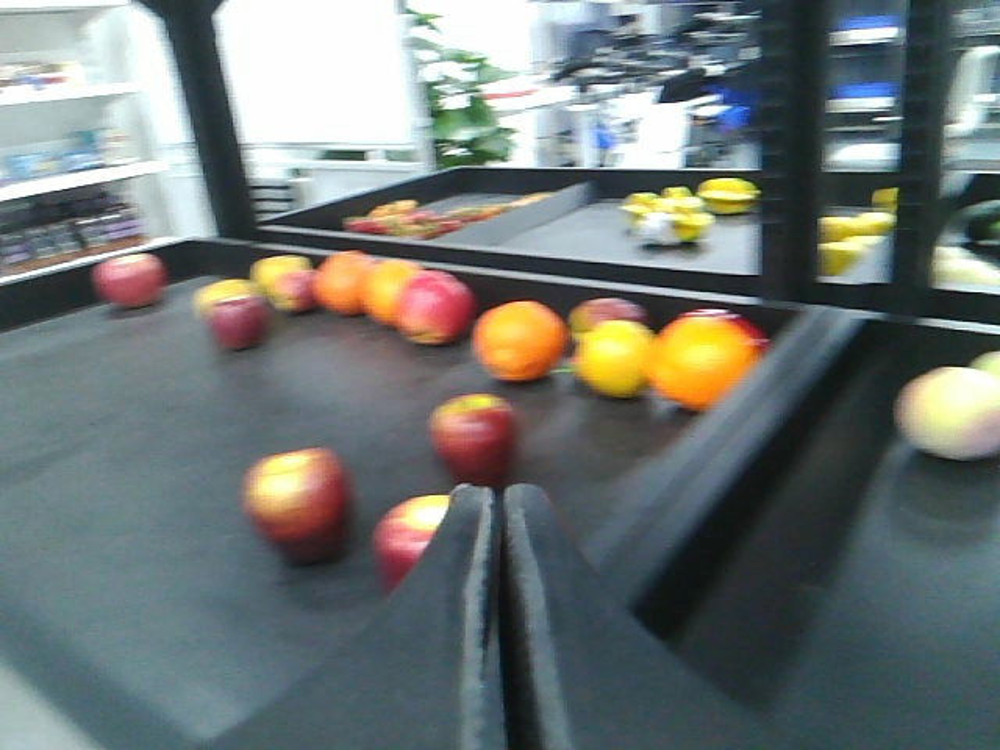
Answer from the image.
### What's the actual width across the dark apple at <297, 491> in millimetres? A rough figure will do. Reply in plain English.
It measures about 74mm.

